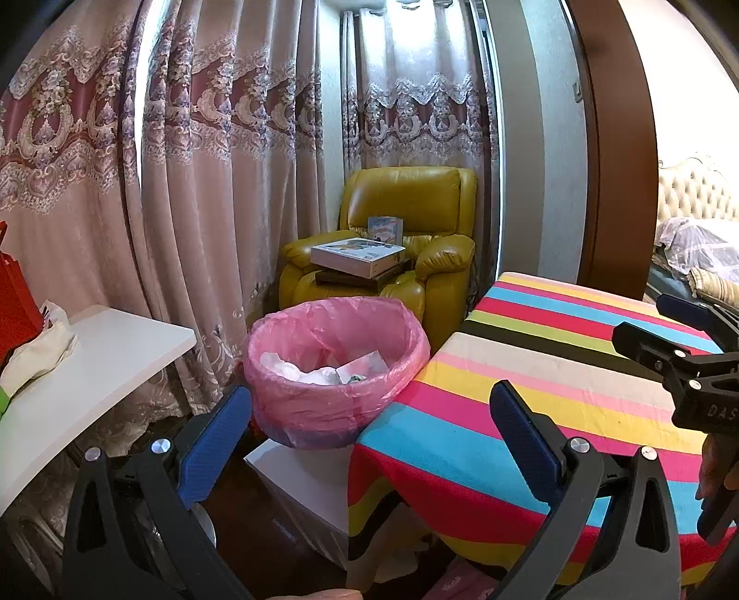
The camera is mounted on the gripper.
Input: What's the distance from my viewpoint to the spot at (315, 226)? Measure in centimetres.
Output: The depth of the spot at (315, 226) is 164.6 cm.
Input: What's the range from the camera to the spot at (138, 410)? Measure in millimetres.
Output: Measured from the camera, the spot at (138, 410) is 805 mm away.
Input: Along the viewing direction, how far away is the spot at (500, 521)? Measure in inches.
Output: The spot at (500, 521) lies at roughly 6.5 in from the camera.
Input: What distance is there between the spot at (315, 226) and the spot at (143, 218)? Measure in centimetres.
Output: The direct distance between the spot at (315, 226) and the spot at (143, 218) works out to 107.7 cm.
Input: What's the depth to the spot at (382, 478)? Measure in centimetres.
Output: In this image, the depth of the spot at (382, 478) is roughly 25.7 cm.
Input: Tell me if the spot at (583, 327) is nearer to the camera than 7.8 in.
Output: no
